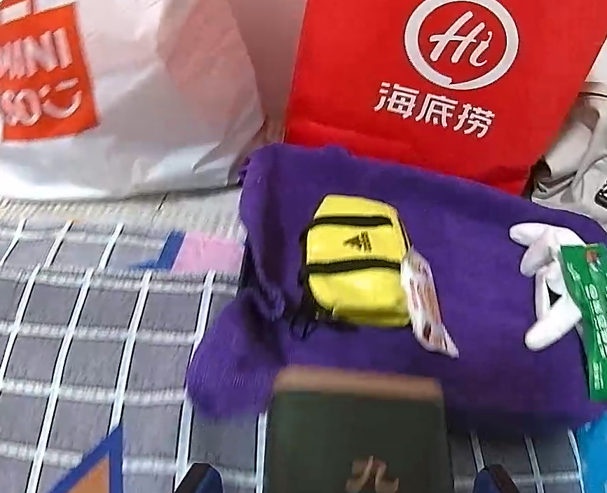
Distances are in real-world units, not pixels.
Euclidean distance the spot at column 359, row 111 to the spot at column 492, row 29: 12 centimeters
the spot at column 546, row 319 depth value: 28 centimeters
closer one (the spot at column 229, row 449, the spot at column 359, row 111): the spot at column 229, row 449
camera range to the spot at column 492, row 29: 27 centimeters
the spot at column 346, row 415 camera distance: 16 centimeters
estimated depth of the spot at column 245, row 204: 29 centimeters
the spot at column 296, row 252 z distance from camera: 31 centimeters
